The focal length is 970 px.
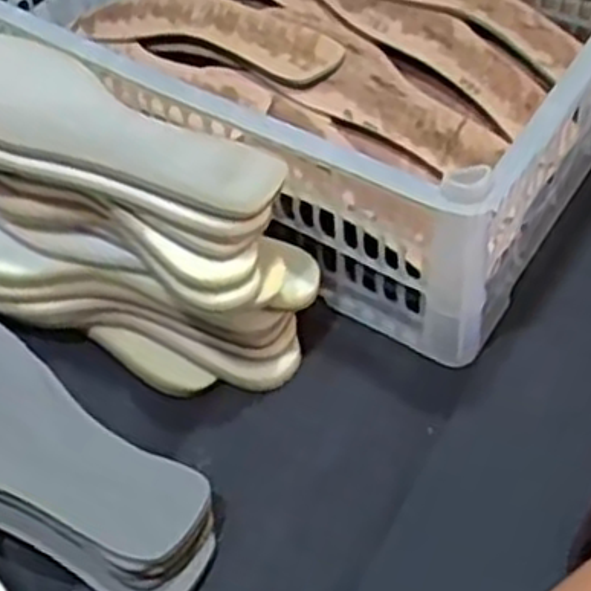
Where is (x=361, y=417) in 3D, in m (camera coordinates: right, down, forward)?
(0.039, 0.071, 0.578)

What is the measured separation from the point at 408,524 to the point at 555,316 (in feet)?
0.589

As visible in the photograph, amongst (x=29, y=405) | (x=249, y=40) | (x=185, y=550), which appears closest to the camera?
(x=185, y=550)

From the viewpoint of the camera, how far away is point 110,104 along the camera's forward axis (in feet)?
1.866

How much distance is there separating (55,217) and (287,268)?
14.3cm

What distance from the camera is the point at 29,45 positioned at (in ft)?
1.977

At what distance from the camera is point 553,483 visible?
58.0 cm

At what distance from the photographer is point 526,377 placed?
23.83 inches

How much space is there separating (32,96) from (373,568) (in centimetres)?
33.0

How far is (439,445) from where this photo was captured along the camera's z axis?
569 millimetres

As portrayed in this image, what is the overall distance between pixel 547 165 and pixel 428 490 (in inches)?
9.67

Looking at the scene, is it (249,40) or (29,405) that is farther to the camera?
(249,40)

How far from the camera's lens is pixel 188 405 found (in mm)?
608

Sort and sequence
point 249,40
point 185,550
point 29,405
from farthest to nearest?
point 249,40
point 29,405
point 185,550

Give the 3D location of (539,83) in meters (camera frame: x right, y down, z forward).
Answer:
(0.175, -0.152, 0.687)

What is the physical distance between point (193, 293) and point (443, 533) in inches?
7.50

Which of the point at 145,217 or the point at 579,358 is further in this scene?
the point at 579,358

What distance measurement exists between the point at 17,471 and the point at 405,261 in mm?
257

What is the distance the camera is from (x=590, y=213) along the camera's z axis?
0.690 metres

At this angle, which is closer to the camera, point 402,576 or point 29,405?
point 402,576

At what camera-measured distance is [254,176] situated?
0.532m

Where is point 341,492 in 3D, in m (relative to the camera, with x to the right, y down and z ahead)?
(0.025, 0.108, 0.549)

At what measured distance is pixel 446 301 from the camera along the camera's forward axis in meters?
0.564
